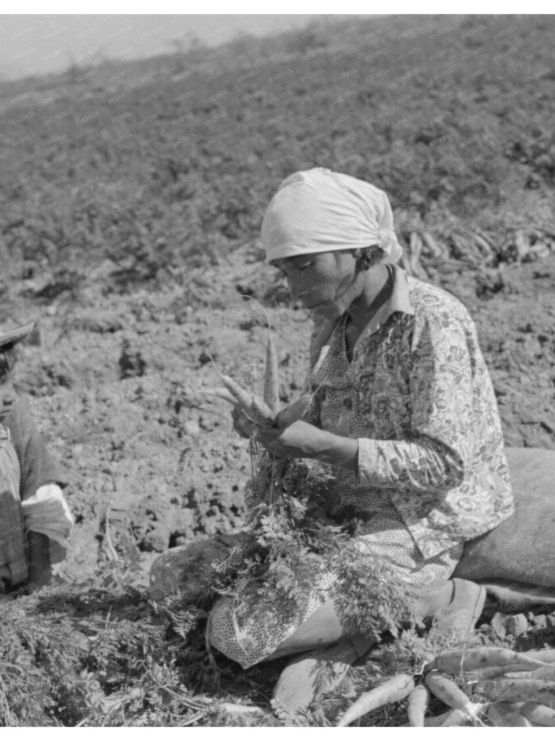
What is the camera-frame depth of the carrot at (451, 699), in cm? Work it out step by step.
Edges: (425, 676), (478, 719)
Actual size parallel to the image plane ≈ 17.8 cm
Apparent size = √((478 − 425)² + (719 − 676)²) = 68 px
Focal length ≈ 1110 px
Depth = focal length × actual size / apparent size = 1110 × 17.8 / 68 = 290.6 cm
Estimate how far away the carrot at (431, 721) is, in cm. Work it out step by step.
Edges: (400, 725), (467, 723)
Actual size parallel to the image plane ≈ 17.5 cm
Apparent size = √((467 − 400)² + (725 − 723)²) = 67 px
Depth = focal length × actual size / apparent size = 1110 × 17.5 / 67 = 289.9 cm
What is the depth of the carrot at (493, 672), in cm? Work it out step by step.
Edges: (463, 675), (531, 668)
Actual size parallel to the image plane ≈ 17.9 cm
Apparent size = √((531 − 463)² + (675 − 668)²) = 68 px
Depth = focal length × actual size / apparent size = 1110 × 17.9 / 68 = 292.2 cm
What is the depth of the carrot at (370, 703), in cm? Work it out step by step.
Edges: (336, 723), (414, 679)
Actual size parallel to the image plane ≈ 23.8 cm
Apparent size = √((414 − 336)² + (723 − 679)²) = 90 px
Depth = focal length × actual size / apparent size = 1110 × 23.8 / 90 = 293.5 cm
